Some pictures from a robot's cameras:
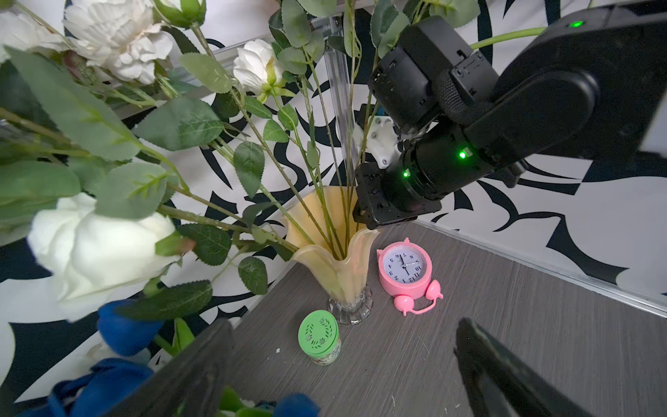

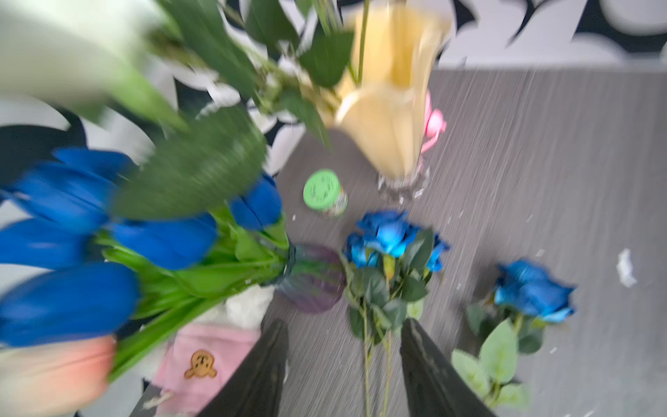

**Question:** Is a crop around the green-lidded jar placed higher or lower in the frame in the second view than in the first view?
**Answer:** higher

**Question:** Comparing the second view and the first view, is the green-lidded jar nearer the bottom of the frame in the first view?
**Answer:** yes

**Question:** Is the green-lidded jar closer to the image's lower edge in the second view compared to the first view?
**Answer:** no

